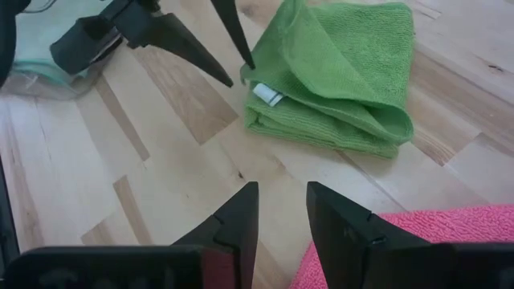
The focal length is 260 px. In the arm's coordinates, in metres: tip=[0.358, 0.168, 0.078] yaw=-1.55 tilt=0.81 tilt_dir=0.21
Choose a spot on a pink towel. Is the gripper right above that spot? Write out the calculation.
Pink towel: pixel (480, 224)
Going straight down, the gripper lands at: (296, 223)
Offset right in the picture ≈ 0.112 m
Offset up in the picture ≈ -0.006 m
Picture right, in the arm's axes = (cos(yaw), sin(yaw)) = (cos(-1.55), sin(-1.55)) = (0.021, -1.000)
Picture up, in the arm's axes = (-sin(yaw), cos(yaw)) = (1.000, 0.021)
Move = offset right · picture right + offset up · picture up = 0.112 · (0.021, -1.000) + (-0.006) · (1.000, 0.021) = (-0.004, -0.112) m
Target = tip + move = (0.358, 0.168) + (-0.004, -0.112) = (0.354, 0.056) m
Distance to move = √((-0.004)² + (-0.112)²) = 0.112 m
Lined up (within 0.02 m)? 0.112 ≥ 0.02, so no
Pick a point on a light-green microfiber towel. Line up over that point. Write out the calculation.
Light-green microfiber towel: pixel (332, 51)
Going straight down, the gripper lands at: (296, 223)
Offset right in the picture ≈ 0.040 m
Offset up in the picture ≈ 0.132 m
Picture right, in the arm's axes = (cos(yaw), sin(yaw)) = (cos(-1.55), sin(-1.55)) = (0.021, -1.000)
Picture up, in the arm's axes = (-sin(yaw), cos(yaw)) = (1.000, 0.021)
Move = offset right · picture right + offset up · picture up = 0.040 · (0.021, -1.000) + 0.132 · (1.000, 0.021) = (0.133, -0.037) m
Target = tip + move = (0.358, 0.168) + (0.133, -0.037) = (0.491, 0.131) m
Distance to move = √(0.133² + (-0.037)²) = 0.138 m
Lined up already (within 0.02 m)? 0.138 ≥ 0.02, so no
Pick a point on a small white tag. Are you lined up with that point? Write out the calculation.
Small white tag: pixel (271, 96)
Going straight down, the gripper lands at: (296, 223)
Offset right in the picture ≈ -0.011 m
Offset up in the picture ≈ 0.089 m
Picture right, in the arm's axes = (cos(yaw), sin(yaw)) = (cos(-1.55), sin(-1.55)) = (0.021, -1.000)
Picture up, in the arm's axes = (-sin(yaw), cos(yaw)) = (1.000, 0.021)
Move = offset right · picture right + offset up · picture up = -0.011 · (0.021, -1.000) + 0.089 · (1.000, 0.021) = (0.089, 0.013) m
Target = tip + move = (0.358, 0.168) + (0.089, 0.013) = (0.447, 0.181) m
Distance to move = √(0.089² + 0.013²) = 0.090 m
Lined up (within 0.02 m)? 0.090 ≥ 0.02, so no
